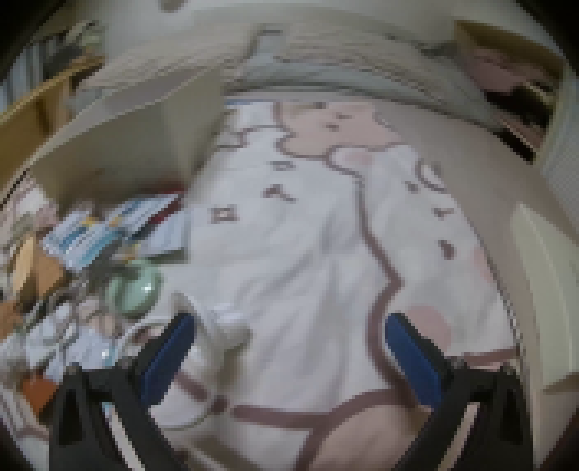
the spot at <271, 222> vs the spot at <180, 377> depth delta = 9 cm
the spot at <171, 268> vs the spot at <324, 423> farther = the spot at <171, 268>
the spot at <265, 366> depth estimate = 13 cm
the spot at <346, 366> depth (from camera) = 13 cm
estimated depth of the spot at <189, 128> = 23 cm
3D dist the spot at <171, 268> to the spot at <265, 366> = 11 cm
